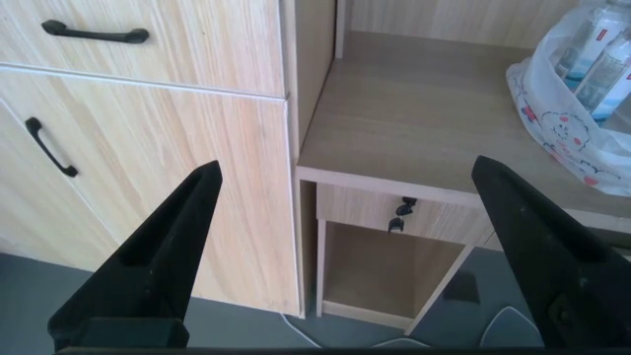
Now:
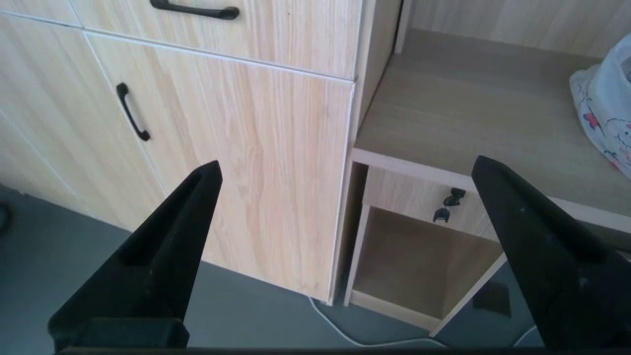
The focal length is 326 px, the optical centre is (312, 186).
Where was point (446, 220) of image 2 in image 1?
[401, 228]
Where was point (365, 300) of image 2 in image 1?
[337, 309]
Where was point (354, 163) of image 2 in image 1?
[301, 181]
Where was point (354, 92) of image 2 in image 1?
[288, 109]
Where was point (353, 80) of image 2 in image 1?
[284, 97]
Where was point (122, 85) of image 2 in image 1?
[32, 119]
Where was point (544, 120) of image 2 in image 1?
[486, 117]
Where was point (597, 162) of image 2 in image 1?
[539, 155]
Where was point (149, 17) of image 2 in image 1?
[47, 45]
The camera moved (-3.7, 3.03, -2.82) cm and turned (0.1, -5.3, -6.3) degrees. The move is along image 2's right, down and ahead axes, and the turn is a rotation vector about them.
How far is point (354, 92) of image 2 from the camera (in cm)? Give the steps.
In image 1: (288, 109)
Lens distortion: small
Without the rotation = (288, 109) rotated by (-0.1, 5.3, 6.3) degrees = (327, 109)
Disparity in x = 327 - 354 = -27 px
Pixels from centre = 327 - 312 = 15 px
Depth = (focal length * move right - pixels from centre * move ahead) / disparity = (326 * (-3.7) - 15 * (-2.82)) / (-27) = (-1206.2 - (-42.3)) / (-27) = -1163.9 / (-27) = 43.1 cm
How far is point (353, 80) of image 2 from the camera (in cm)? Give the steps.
In image 1: (284, 97)
Lens distortion: small
Without the rotation = (284, 97) rotated by (-0.1, 5.3, 6.3) degrees = (324, 97)
Disparity in x = 324 - 353 = -29 px
Pixels from centre = 324 - 312 = 12 px
Depth = (focal length * move right - pixels from centre * move ahead) / disparity = (326 * (-3.7) - 12 * (-2.82)) / (-29) = (-1206.2 - (-33.84)) / (-29) = -1172.36 / (-29) = 40.4 cm
